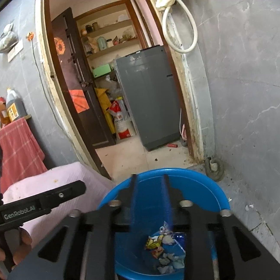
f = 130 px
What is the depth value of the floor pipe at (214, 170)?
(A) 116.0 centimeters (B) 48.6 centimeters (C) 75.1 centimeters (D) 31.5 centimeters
(C)
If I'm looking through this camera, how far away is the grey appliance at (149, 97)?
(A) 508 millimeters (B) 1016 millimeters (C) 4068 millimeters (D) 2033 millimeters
(B)
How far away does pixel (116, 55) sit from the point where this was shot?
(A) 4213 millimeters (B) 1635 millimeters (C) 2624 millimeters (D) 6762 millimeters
(B)
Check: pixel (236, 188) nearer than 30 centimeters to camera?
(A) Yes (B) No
(B)
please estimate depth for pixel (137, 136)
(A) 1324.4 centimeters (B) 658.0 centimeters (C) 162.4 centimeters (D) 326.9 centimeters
(C)
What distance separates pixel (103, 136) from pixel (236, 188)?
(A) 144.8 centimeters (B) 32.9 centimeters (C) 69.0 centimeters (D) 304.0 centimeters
(A)
